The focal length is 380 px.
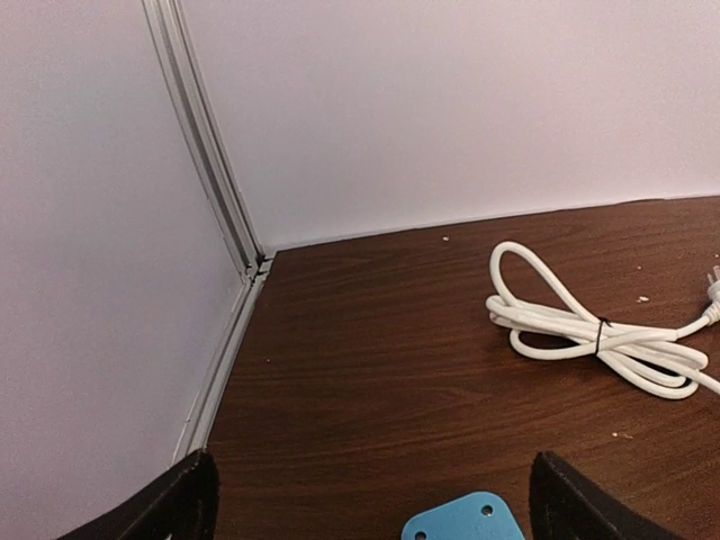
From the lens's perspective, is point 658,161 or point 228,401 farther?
point 658,161

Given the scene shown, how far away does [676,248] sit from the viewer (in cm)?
31.1

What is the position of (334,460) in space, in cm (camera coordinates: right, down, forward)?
(-2.2, 11.3, 22.0)

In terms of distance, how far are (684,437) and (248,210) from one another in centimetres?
50.2

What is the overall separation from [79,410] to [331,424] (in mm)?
177

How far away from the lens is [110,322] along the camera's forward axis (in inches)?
9.59

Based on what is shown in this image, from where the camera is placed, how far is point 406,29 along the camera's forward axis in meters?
0.336

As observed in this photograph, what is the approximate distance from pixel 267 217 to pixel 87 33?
1.019ft

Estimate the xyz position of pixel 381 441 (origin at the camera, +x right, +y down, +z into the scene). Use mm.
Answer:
(8, 102, 226)

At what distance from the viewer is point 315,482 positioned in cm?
20.9

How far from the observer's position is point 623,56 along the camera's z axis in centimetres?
32.4

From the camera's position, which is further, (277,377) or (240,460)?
(277,377)

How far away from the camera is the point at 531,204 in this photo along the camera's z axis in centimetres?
44.4

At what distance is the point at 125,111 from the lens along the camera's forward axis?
0.272m

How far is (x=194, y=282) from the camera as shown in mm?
372

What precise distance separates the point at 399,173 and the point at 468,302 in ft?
0.624

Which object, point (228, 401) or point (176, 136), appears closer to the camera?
point (228, 401)

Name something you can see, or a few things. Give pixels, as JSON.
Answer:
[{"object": "bundled white cord", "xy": [596, 335]}]
